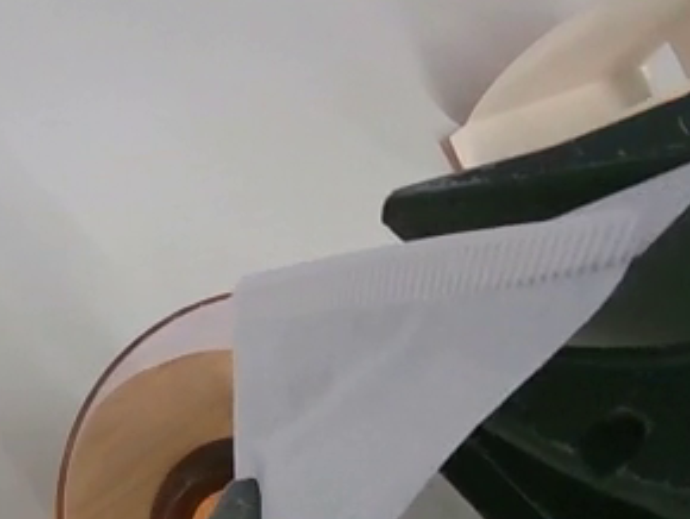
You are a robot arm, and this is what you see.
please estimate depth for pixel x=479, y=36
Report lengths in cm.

56 centimetres.

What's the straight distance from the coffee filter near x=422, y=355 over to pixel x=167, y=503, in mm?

185 millimetres.

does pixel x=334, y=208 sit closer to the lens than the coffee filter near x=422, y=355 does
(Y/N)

N.

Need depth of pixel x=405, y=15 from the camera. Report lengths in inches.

22 inches.

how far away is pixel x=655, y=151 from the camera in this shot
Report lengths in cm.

14 centimetres.

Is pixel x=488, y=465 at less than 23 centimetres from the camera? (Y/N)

Y.

